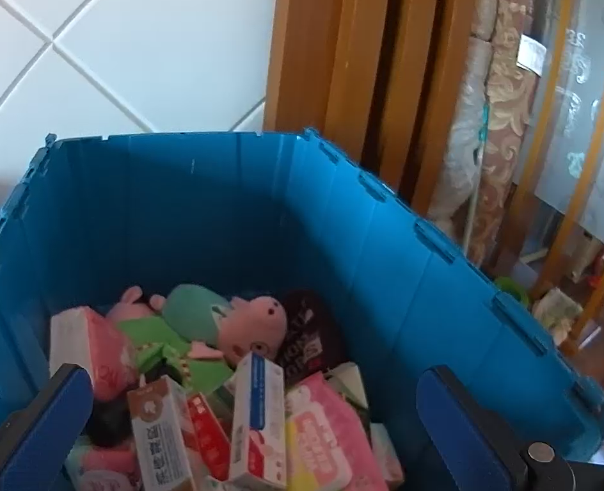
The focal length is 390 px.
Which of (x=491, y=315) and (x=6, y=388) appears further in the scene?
(x=491, y=315)

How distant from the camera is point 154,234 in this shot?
2.046ft

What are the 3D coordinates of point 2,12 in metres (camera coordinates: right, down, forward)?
(-0.557, -0.459, 0.494)

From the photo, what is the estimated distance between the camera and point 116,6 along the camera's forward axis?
0.616 meters

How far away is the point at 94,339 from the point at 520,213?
1477mm

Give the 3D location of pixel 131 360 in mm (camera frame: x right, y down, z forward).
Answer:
(-200, 138, 423)

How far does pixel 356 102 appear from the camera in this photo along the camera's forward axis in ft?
2.738

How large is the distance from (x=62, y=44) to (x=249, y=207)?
19.92 inches

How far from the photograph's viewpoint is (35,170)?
1.229ft

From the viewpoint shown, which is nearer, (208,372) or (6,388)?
(6,388)

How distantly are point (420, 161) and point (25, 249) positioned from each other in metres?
0.961

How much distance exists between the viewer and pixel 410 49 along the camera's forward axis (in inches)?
32.42

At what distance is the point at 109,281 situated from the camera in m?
0.622

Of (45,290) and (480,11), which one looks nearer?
(45,290)

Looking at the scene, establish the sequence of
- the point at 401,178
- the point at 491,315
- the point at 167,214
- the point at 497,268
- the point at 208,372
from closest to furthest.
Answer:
1. the point at 491,315
2. the point at 208,372
3. the point at 167,214
4. the point at 401,178
5. the point at 497,268

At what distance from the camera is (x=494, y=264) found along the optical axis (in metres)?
1.451

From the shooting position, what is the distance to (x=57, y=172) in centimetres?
45.4

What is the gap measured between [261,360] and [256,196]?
13.64 inches

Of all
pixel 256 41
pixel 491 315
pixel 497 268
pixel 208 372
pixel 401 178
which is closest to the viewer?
pixel 491 315

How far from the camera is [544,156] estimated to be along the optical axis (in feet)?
4.098

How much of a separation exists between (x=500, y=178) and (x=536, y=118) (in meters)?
0.312

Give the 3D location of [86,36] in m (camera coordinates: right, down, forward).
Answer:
(-0.414, -0.420, 0.617)

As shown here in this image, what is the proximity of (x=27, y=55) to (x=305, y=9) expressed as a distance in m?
0.569
